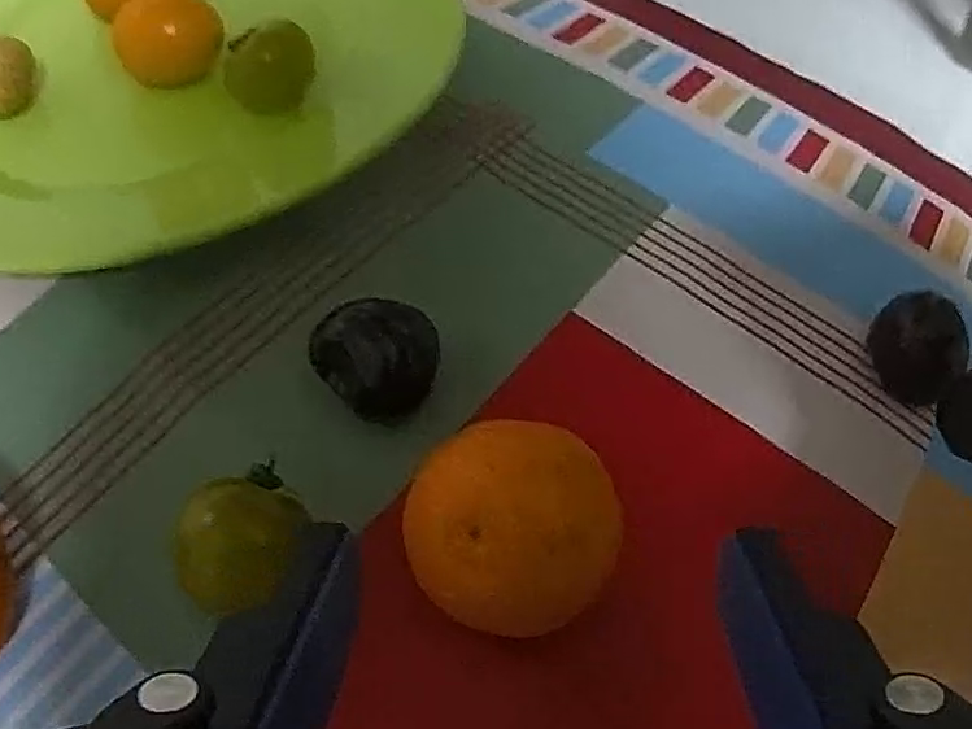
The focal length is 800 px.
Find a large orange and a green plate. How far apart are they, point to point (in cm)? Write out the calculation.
Large orange: at (509, 509), depth ≈ 13.2 cm
Green plate: at (112, 174), depth ≈ 20.3 cm
Gap in the image plane ≈ 14.0 cm
Depth gap = 20.3 - 13.2 = 7.1 cm
Total distance = √(gap in the image plane² + depth gap²) = √(14.0² + 7.1²) = 15.7 cm
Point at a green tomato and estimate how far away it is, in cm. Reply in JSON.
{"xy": [242, 525], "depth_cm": 13.3}
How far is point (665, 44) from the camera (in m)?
0.289
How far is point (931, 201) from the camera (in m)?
0.258
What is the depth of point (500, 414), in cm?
18.2
